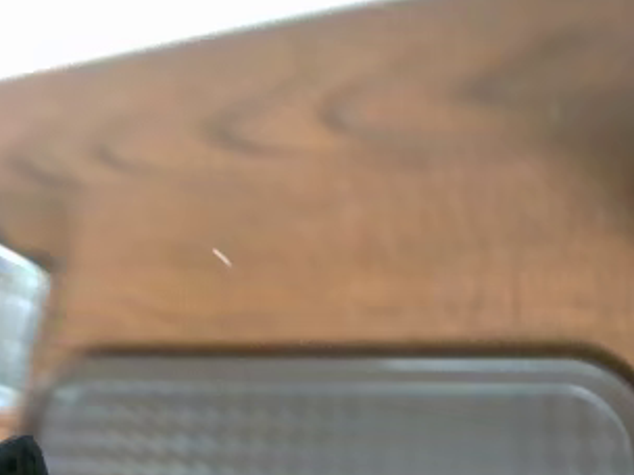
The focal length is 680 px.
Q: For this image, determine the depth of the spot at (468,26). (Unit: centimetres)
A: Estimated at 48.8 cm.
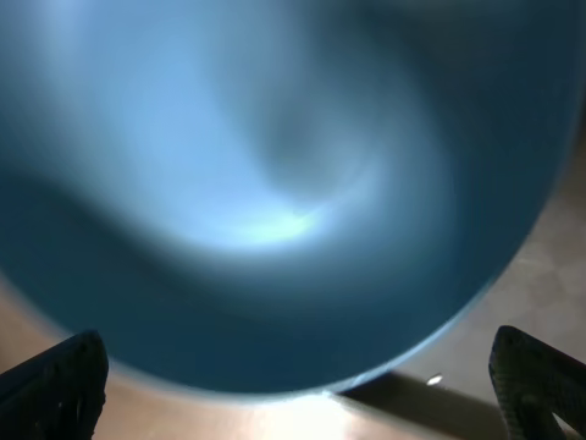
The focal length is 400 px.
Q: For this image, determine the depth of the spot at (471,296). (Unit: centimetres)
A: Estimated at 10.4 cm.
